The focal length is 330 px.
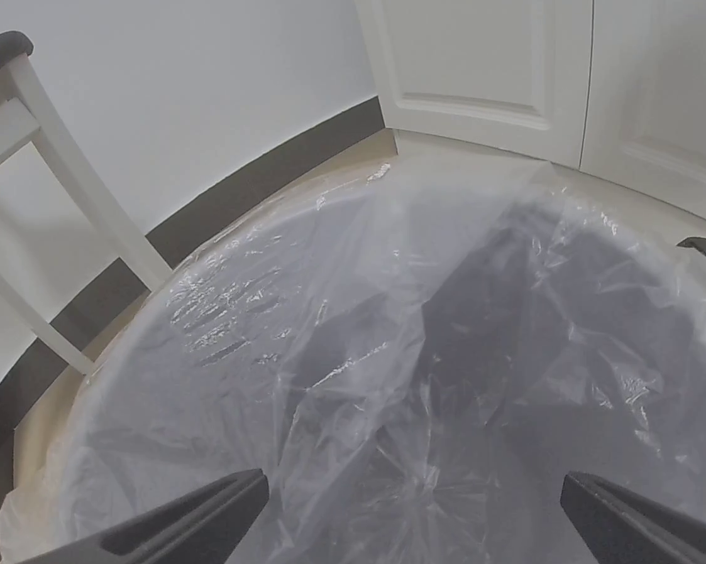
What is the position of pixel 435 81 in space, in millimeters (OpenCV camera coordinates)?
(123, -330, 476)

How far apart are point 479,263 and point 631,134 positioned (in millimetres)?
353

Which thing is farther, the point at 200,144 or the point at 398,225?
the point at 200,144

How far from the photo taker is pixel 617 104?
0.905 feet

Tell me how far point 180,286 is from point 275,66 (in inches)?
27.48

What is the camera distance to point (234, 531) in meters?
0.07

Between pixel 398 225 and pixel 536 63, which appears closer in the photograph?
pixel 398 225

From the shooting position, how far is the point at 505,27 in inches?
12.91

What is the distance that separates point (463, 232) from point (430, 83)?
48.2 cm

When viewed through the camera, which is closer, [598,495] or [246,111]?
[598,495]

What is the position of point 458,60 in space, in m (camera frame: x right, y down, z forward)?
(0.143, -0.334, 0.418)

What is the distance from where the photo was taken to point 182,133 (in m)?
0.60

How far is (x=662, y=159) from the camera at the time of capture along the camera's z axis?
262 mm

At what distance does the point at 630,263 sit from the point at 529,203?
0.04 m

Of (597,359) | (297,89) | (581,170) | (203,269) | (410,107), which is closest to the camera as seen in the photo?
(597,359)

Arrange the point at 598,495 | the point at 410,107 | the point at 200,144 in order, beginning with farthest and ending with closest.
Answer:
the point at 200,144 > the point at 410,107 > the point at 598,495

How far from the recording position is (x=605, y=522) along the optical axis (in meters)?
0.05

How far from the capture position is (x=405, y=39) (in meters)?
0.46

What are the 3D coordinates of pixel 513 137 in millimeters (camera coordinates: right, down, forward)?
(229, -222, 427)

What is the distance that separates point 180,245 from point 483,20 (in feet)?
2.25

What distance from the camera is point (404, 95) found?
55.2cm

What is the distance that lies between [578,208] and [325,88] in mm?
790

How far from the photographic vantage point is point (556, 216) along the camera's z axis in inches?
4.05
